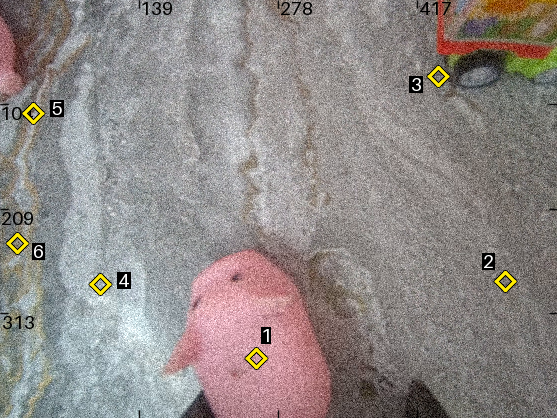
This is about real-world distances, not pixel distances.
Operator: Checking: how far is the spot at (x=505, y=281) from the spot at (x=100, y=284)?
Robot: about 12.4 cm
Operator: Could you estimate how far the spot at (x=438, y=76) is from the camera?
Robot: about 10.5 cm
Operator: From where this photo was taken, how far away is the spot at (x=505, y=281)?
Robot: about 9.6 cm
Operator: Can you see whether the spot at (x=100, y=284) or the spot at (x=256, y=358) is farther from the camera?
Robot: the spot at (x=100, y=284)
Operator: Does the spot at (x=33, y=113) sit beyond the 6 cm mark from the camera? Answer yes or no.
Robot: yes
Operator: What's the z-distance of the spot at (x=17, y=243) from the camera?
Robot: about 11.4 cm
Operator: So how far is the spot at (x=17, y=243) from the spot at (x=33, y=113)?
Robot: about 3.9 cm
